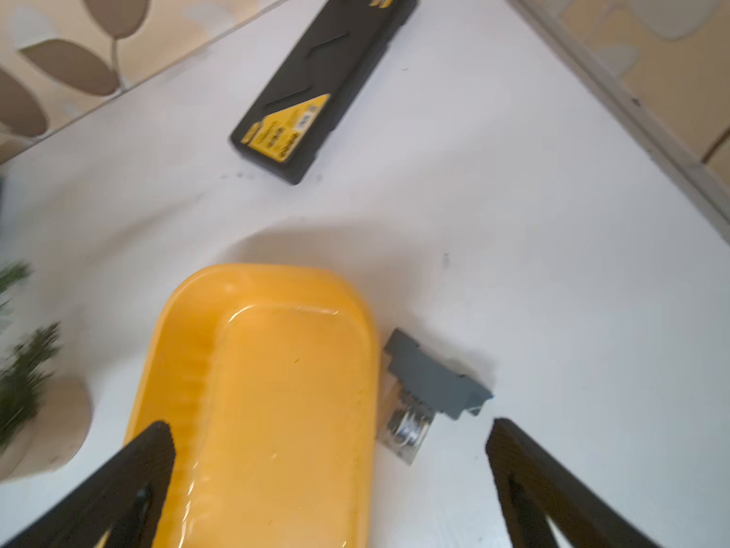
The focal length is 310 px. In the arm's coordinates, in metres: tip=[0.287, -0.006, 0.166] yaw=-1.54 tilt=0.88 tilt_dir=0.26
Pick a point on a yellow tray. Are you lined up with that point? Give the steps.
Yellow tray: at (261, 375)
Going straight down, the gripper lands at: (379, 415)
Error right in the picture ≈ -0.098 m
Error up in the picture ≈ 0.027 m
Picture right, in the arm's axes = (cos(yaw), sin(yaw)) = (cos(-1.54), sin(-1.54)) = (0.031, -1.000)
Picture up, in the arm's axes = (-sin(yaw), cos(yaw)) = (1.000, 0.031)
Move = error right · picture right + error up · picture up = -0.098 · (0.031, -1.000) + 0.027 · (1.000, 0.031) = (0.024, 0.099) m
New position = tip + move = (0.287, -0.006) + (0.024, 0.099) = (0.311, 0.093) m
Distance to move = √(0.024² + 0.099²) = 0.102 m
Lined up (within 0.02 m)? 0.102 ≥ 0.02, so no
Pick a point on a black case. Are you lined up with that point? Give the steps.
Black case: at (330, 62)
Going straight down, the gripper lands at: (379, 415)
Error right in the picture ≈ -0.030 m
Error up in the picture ≈ 0.306 m
Picture right, in the arm's axes = (cos(yaw), sin(yaw)) = (cos(-1.54), sin(-1.54)) = (0.031, -1.000)
Picture up, in the arm's axes = (-sin(yaw), cos(yaw)) = (1.000, 0.031)
Move = error right · picture right + error up · picture up = -0.030 · (0.031, -1.000) + 0.306 · (1.000, 0.031) = (0.305, 0.039) m
New position = tip + move = (0.287, -0.006) + (0.305, 0.039) = (0.592, 0.033) m
Distance to move = √(0.305² + 0.039²) = 0.307 m
Lined up (within 0.02 m)? 0.307 ≥ 0.02, so no
